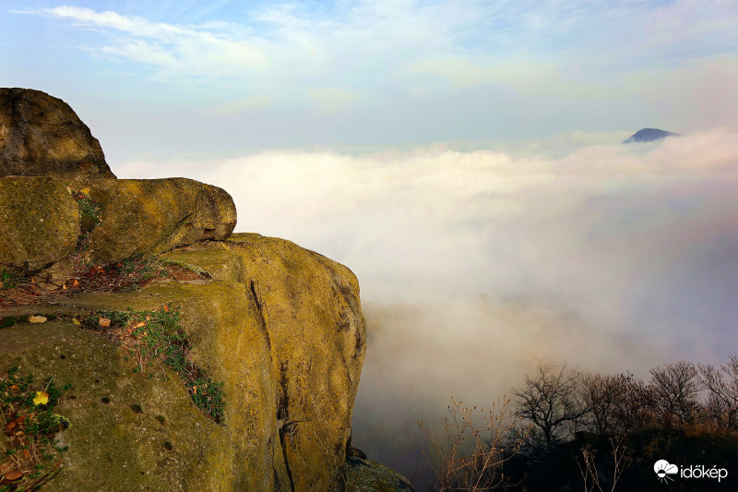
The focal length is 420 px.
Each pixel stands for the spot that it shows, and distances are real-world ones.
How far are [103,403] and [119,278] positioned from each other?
6.07 m

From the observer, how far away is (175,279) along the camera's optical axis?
45.9ft

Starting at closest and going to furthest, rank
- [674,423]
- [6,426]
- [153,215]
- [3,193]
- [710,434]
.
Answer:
[6,426], [3,193], [153,215], [710,434], [674,423]

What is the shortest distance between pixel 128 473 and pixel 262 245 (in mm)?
13485

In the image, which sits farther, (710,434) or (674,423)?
(674,423)

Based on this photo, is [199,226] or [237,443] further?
[199,226]

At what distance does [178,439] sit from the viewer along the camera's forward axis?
9.18 metres

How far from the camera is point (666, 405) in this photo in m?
59.2

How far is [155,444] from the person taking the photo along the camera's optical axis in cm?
868

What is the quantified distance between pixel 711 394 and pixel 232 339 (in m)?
78.4

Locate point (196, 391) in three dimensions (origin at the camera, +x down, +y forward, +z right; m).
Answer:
(3.69, 10.64, -4.37)

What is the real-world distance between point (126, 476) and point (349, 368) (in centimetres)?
1693

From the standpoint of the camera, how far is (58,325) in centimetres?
920

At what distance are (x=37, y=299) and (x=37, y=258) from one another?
1379 millimetres

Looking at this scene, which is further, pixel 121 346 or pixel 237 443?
pixel 237 443

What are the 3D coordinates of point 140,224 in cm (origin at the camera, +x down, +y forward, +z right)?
(-76, 1499, -813)

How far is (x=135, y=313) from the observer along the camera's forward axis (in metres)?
10.6

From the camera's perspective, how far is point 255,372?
1397 cm

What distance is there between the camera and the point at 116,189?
15.0 metres

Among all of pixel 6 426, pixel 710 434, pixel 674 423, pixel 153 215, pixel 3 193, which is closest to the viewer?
pixel 6 426

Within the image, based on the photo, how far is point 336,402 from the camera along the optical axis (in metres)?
22.2

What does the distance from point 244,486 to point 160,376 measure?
4201 mm

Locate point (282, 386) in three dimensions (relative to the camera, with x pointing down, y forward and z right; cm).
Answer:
(627, 1883, -386)
